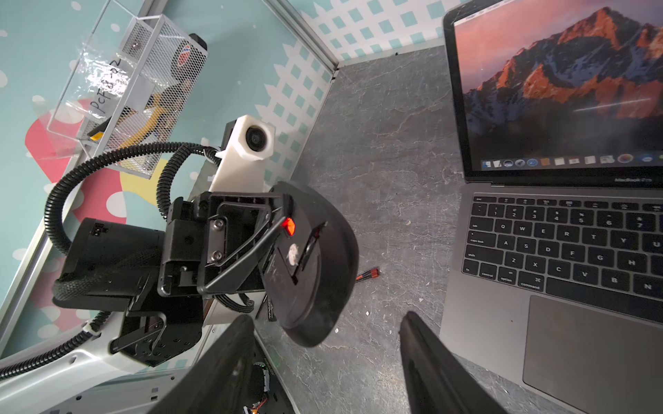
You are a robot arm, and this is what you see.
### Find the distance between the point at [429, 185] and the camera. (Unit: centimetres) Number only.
39.0

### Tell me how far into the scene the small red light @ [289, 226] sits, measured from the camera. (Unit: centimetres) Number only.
12.7

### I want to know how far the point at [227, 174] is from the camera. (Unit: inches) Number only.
8.2

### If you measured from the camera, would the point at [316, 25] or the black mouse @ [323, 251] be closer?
black mouse @ [323, 251]

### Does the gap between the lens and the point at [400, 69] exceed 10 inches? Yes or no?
Yes.

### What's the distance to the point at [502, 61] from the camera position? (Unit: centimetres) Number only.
24.6

